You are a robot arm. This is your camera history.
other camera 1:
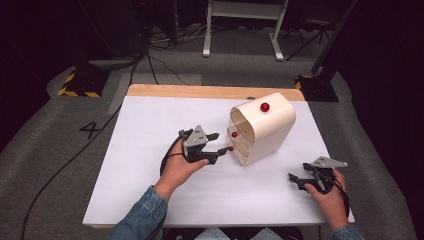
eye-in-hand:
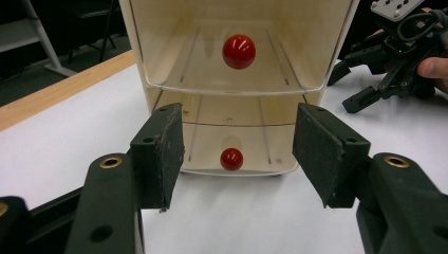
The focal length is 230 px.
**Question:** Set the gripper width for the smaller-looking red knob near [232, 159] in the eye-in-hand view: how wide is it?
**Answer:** approximately 1.6 cm

